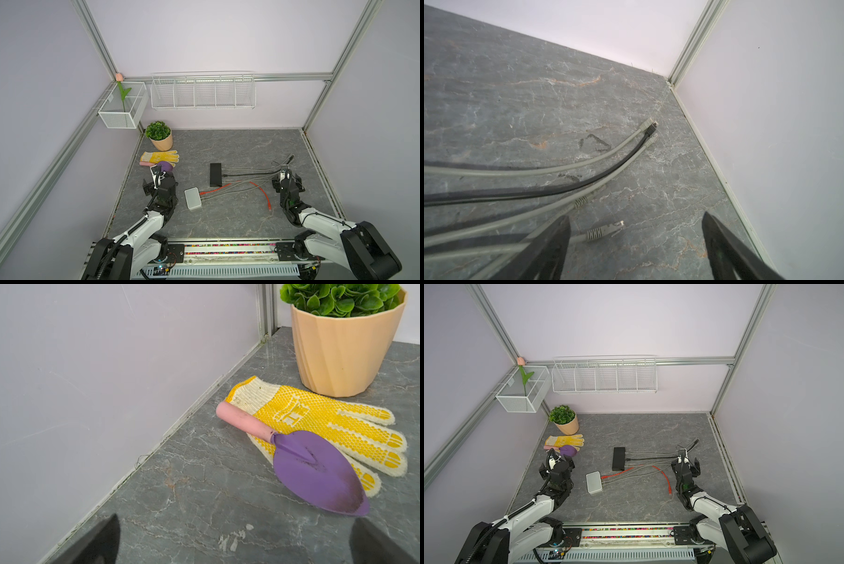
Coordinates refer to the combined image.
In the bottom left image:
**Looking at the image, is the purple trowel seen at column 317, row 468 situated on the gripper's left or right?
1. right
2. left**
1.

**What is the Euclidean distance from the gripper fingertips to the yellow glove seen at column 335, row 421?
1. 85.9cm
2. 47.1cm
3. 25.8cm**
3.

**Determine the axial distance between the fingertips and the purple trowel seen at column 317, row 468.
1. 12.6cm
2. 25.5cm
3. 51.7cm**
1.

